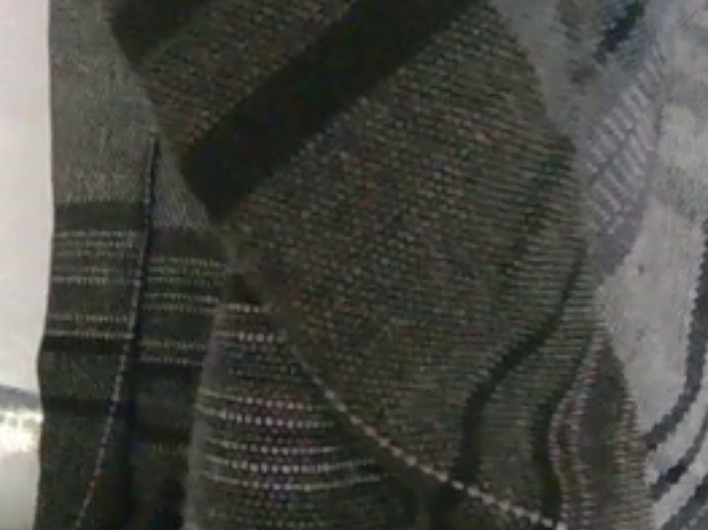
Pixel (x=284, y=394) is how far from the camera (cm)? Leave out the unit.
7.1
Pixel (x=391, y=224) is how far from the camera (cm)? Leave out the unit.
7.1
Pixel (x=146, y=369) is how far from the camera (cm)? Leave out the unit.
11.6
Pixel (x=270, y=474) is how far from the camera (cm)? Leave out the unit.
7.0
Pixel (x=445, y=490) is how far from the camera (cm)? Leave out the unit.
7.3
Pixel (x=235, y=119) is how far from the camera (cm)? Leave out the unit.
6.9
